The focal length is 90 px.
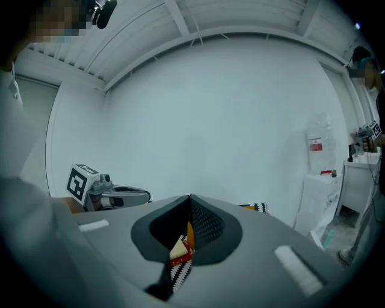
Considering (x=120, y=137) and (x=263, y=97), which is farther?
(x=120, y=137)

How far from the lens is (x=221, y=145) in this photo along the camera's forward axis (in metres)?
0.821

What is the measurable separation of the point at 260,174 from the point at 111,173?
223.1cm

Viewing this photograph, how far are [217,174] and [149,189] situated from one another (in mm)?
863

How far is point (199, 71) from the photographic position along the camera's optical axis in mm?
889

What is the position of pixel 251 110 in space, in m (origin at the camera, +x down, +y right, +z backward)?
(-0.400, 0.568, -0.730)

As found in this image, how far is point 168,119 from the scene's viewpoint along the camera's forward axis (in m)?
0.995

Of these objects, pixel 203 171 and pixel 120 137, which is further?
pixel 120 137

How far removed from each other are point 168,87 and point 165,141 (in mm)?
722

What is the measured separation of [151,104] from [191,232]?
59.26 inches

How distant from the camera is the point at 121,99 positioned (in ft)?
4.409

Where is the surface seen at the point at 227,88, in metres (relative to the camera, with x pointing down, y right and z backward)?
(-0.663, 0.371, -0.799)

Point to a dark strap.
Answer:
(159, 288)

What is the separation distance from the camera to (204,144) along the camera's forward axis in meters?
0.869

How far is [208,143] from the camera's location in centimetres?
85.8

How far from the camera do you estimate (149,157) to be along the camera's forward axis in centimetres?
106.1

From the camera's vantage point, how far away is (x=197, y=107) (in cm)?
89.9

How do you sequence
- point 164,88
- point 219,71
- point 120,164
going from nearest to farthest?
point 219,71 < point 164,88 < point 120,164
